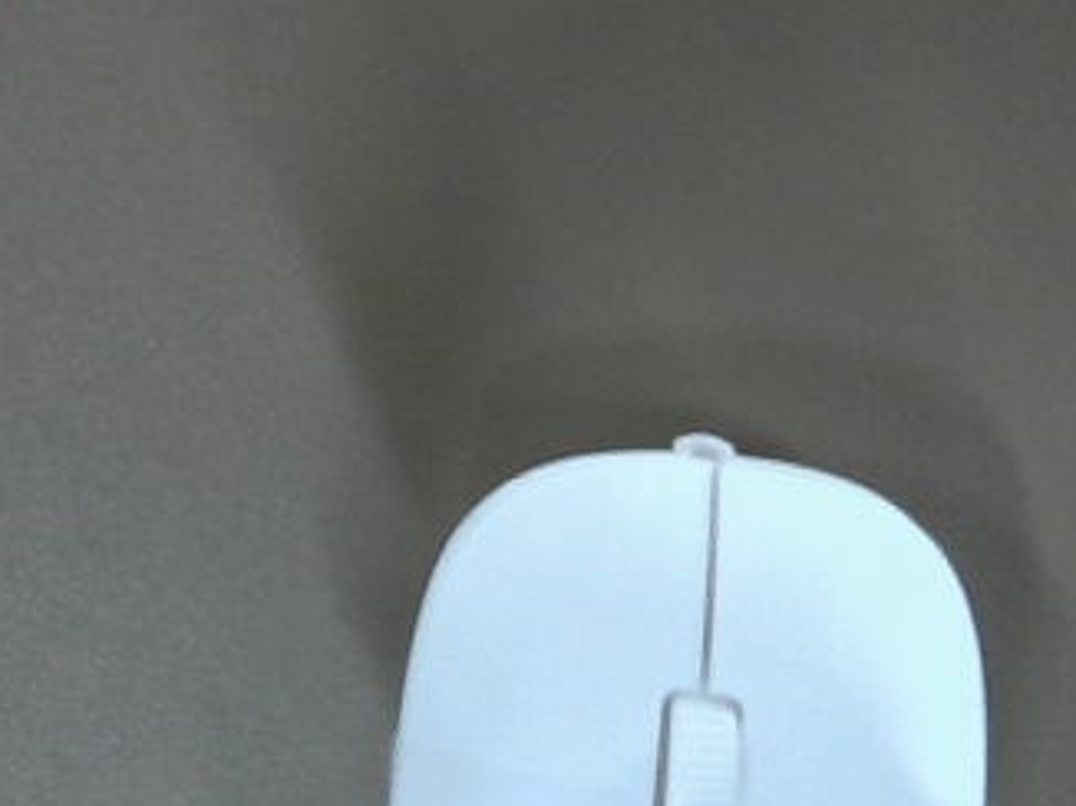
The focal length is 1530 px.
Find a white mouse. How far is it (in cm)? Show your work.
Location: (691, 738)
Edges: (404, 715), (985, 715)
Span in the image = 985 − 404 = 581 px
Real span ≈ 5.8 cm
Depth = focal length × real span / span in the image = 1530 × 5.8 / 581 = 15.3 cm
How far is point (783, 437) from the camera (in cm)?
16.3
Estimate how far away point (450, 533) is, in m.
0.167
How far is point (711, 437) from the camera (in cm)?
15.8
